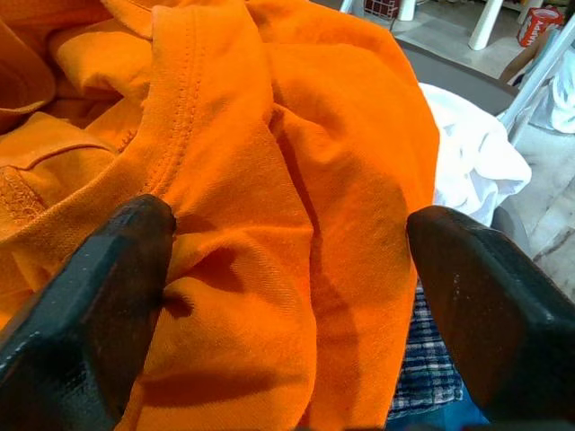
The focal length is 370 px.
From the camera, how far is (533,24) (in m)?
1.478

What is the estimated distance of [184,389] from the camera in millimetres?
84

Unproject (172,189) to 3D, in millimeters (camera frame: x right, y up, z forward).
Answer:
(-32, 6, 101)

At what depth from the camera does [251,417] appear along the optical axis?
0.082 m

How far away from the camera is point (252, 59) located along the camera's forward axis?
115 mm

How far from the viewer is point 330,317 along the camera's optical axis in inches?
3.96

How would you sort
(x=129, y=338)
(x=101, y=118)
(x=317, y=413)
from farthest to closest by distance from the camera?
(x=101, y=118) > (x=317, y=413) > (x=129, y=338)

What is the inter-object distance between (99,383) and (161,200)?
0.047 meters

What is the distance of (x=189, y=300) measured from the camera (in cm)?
8.7

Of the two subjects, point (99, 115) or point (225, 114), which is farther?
point (99, 115)

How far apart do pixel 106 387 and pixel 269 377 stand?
3.5 cm

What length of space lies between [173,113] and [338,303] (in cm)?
7.1

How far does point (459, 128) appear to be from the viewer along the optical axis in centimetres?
20.8

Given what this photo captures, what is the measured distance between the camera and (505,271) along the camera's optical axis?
63mm

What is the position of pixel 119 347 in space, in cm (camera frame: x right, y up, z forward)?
(-3.1, -2.5, 6.7)

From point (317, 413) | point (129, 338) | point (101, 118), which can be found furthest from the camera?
point (101, 118)

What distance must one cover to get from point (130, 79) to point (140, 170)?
37 millimetres

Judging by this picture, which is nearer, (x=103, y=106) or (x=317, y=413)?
(x=317, y=413)

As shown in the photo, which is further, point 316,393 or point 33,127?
point 33,127

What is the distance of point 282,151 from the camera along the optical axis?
4.21 inches

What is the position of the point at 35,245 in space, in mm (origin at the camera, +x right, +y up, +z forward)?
(-63, -8, 90)

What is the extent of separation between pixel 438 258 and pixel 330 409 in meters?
0.049
